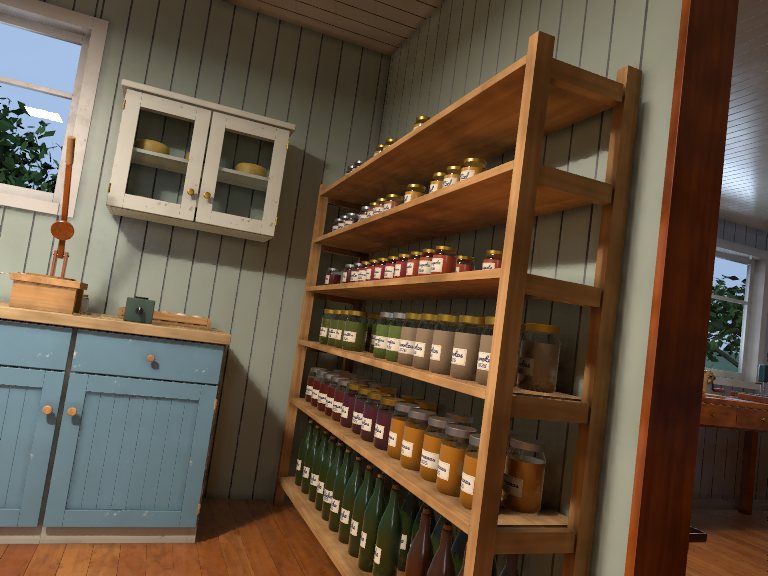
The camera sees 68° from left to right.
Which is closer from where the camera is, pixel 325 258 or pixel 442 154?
pixel 442 154

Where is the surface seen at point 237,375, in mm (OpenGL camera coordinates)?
(-710, -424, -2770)

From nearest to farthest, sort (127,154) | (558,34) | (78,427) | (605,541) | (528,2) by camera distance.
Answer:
(605,541)
(558,34)
(528,2)
(78,427)
(127,154)

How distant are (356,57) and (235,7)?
0.645m

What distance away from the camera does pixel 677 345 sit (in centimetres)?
119.2

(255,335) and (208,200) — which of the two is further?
(255,335)

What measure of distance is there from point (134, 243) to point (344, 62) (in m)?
1.413

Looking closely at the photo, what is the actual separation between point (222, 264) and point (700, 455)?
339.6 cm

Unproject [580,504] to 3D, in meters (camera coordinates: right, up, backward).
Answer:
(0.430, -0.473, -1.249)

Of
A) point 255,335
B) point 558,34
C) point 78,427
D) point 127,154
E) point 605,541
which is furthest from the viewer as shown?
point 255,335

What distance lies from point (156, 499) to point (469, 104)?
1765 millimetres

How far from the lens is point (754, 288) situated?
4220 mm

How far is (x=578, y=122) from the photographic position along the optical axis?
153.6 cm

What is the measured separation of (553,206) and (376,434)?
89.1 centimetres

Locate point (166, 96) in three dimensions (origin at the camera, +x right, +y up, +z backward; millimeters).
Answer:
(-922, 812, -2422)

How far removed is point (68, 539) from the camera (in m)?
2.018

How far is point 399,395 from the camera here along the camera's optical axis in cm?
232.4

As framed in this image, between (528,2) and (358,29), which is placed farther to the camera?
(358,29)

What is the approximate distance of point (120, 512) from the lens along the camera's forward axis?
6.765ft

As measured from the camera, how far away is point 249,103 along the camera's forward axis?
9.253 feet

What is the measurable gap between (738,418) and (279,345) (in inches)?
101.57

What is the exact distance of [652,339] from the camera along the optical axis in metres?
1.183

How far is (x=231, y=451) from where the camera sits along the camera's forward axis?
2.752 m
